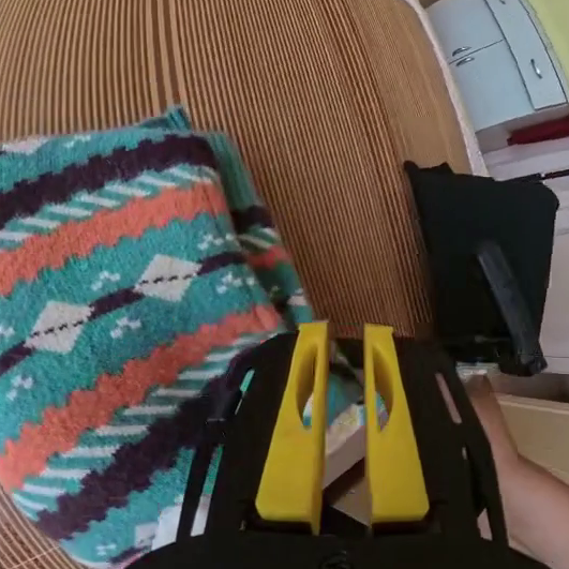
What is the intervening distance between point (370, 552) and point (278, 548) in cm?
1.8

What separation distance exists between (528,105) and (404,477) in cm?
169.7

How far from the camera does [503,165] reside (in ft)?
4.85

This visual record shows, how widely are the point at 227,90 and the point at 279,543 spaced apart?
0.42 m

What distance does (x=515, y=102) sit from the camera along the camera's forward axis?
102.8 cm

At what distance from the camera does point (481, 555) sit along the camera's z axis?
32mm

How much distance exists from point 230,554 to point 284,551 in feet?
0.04

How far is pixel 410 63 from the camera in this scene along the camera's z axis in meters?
0.52

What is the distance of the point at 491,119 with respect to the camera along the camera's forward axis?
1165 mm

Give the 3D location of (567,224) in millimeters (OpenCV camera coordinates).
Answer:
(1610, -435, 1236)

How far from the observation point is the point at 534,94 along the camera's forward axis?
3.092 feet

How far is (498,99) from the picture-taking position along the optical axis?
1.09 metres

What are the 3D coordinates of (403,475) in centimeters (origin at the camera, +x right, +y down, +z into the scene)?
(2.7, 4.5, 5.8)

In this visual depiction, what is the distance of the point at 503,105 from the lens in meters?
1.09

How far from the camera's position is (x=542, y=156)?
124.3cm

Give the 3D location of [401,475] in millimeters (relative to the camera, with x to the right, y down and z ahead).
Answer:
(26, 45, 58)

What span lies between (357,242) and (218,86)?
0.913ft
